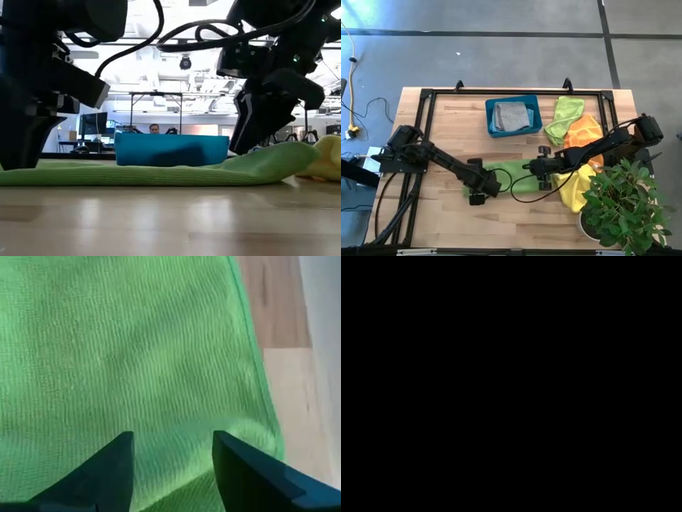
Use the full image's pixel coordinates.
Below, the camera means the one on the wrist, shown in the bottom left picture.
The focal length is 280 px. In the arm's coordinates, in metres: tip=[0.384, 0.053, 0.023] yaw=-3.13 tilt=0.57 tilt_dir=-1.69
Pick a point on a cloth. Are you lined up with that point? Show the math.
Cloth: at (102, 359)
Where the gripper would land: (168, 444)
Gap right in the image ~ -0.033 m
Gap up in the image ~ 0.041 m
Image right, in the arm's axes = (cos(yaw), sin(yaw)) = (cos(-3.13), sin(-3.13)) = (-1.000, -0.012)
Image up, in the arm's axes = (-sin(yaw), cos(yaw)) = (0.012, -1.000)
Move = gap right * image right + gap up * image up = -0.033 * (-1.000, -0.012) + 0.041 * (0.012, -1.000) = (0.033, -0.041) m
Target = tip + move = (0.384, 0.053) + (0.033, -0.041) = (0.417, 0.012) m
Length of the move = sqrt(0.033**2 + (-0.041)**2) = 0.053 m
Lined up (within 0.02 m)? 0.053 >= 0.02, so no
